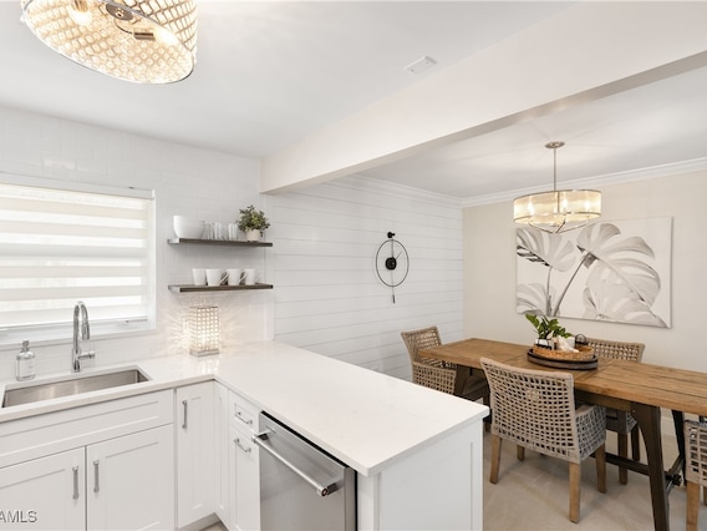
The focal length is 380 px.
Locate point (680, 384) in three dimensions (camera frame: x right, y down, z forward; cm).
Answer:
(187, 68, 219)

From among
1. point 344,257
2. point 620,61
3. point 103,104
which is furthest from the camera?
point 344,257

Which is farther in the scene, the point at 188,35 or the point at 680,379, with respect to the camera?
the point at 680,379

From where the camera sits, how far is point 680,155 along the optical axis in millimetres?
3078

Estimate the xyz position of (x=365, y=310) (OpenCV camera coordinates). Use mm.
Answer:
(115, 451, 3748)

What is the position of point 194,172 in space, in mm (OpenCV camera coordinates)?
(-1157, -675, 2733)

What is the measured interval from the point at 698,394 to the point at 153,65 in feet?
9.43

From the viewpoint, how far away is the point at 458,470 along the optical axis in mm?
1498

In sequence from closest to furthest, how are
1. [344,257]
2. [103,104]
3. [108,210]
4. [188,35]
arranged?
[188,35] < [103,104] < [108,210] < [344,257]

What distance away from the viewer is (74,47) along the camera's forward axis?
1034mm

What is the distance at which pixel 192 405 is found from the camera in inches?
81.4

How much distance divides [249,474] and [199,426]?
0.45 metres

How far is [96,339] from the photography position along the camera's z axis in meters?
2.31

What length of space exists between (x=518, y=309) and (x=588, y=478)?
193cm

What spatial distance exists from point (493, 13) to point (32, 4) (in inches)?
54.3

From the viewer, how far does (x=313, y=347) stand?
10.9 feet

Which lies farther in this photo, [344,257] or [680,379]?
[344,257]

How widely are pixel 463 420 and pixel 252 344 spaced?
1.90 metres

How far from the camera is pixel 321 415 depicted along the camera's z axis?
60.2 inches

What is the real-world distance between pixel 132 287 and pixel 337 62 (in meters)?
1.95

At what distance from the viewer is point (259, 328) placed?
3027 millimetres

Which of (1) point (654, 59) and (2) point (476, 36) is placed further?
(2) point (476, 36)

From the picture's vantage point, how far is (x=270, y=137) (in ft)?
8.40
